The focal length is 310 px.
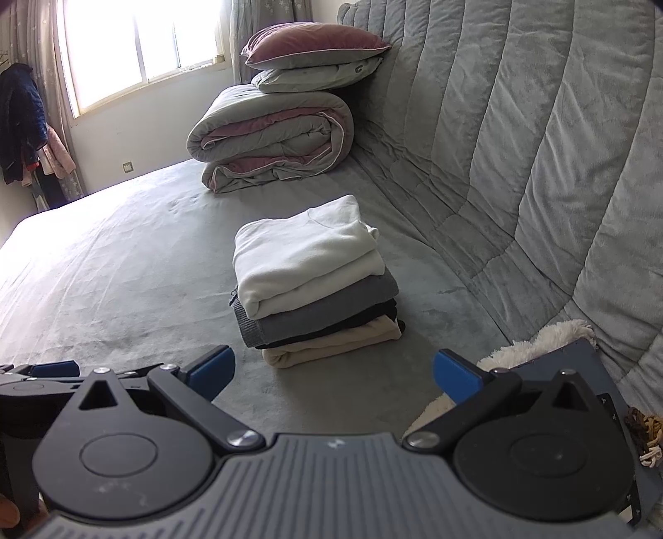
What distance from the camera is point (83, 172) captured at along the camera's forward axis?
1.895m

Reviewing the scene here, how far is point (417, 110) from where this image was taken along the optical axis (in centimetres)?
68.6

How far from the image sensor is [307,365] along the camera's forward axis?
17.07 inches

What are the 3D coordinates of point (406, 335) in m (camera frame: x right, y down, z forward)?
(0.109, 0.090, 0.447)

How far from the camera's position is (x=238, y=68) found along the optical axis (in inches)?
68.65

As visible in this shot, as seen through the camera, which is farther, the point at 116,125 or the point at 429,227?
the point at 116,125

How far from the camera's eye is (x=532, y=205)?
0.409m

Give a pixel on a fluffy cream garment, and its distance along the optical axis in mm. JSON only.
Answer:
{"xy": [536, 349], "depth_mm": 292}

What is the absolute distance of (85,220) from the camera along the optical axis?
0.989 metres

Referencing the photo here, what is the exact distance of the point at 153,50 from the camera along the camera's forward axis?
165.1cm

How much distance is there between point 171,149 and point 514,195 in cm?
247.6

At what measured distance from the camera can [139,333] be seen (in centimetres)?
50.1

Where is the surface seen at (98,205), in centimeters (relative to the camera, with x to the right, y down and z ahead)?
(-108.2, -31.9, 109.1)

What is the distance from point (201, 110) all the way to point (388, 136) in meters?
1.868

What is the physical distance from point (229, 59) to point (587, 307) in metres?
2.520

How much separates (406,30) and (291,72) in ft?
1.196

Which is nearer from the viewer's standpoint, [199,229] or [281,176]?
[199,229]

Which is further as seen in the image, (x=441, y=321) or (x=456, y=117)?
(x=456, y=117)
